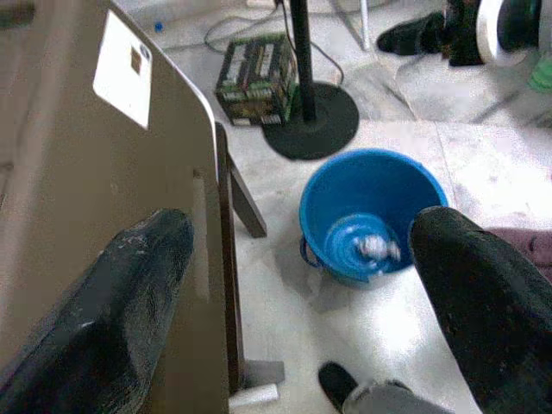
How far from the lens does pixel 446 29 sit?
309 millimetres

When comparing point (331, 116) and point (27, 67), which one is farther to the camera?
point (331, 116)

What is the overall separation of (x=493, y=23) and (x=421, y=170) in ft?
1.396

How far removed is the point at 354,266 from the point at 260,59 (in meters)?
0.617

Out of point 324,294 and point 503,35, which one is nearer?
point 503,35

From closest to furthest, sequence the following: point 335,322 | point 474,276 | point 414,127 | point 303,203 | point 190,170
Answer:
point 474,276 → point 190,170 → point 303,203 → point 335,322 → point 414,127

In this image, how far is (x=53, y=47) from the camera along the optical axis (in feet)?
0.782

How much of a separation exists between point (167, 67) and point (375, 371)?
2.345 ft

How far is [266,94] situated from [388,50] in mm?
609

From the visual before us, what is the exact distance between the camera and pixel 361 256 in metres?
0.847

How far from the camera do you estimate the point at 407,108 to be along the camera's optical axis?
3.353 ft

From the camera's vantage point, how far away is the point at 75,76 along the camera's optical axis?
0.244 meters

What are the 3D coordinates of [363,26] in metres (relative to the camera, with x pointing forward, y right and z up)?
(1.093, 0.264, 0.558)

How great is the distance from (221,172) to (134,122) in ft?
0.696

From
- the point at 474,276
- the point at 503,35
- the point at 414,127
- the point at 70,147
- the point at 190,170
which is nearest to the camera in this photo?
the point at 474,276

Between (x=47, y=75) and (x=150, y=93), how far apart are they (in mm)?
99

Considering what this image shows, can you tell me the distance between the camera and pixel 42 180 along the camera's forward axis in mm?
200

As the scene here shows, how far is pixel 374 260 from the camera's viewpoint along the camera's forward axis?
2.739ft

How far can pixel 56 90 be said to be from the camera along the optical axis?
227mm

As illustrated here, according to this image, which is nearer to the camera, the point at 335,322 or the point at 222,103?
the point at 335,322

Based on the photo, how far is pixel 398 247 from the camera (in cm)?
82.3

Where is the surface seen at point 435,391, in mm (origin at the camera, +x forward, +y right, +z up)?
(725, 323, -384)

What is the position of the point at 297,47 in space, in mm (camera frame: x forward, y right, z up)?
(826, 45, 372)
